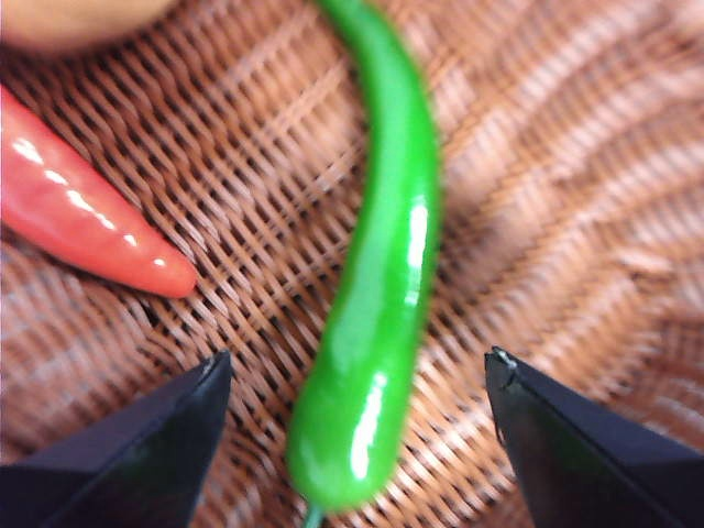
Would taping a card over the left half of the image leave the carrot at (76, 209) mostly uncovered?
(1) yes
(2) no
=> (2)
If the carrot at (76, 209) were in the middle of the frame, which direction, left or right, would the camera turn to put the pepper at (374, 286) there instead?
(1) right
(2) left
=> (1)
